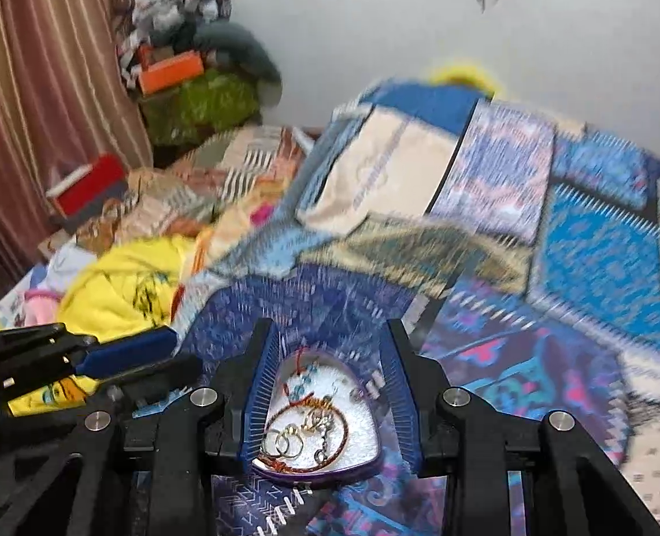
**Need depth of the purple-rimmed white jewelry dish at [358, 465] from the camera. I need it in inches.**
About 7.8 inches.

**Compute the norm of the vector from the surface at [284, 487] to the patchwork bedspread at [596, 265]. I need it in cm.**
46.8 centimeters

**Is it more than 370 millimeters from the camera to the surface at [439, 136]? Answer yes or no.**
Yes

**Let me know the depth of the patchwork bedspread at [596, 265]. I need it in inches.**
Estimated at 15.7 inches.

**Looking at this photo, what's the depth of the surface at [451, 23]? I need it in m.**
I'd say 1.029 meters.

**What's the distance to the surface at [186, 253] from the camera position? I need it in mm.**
Somewhere near 516 millimeters.

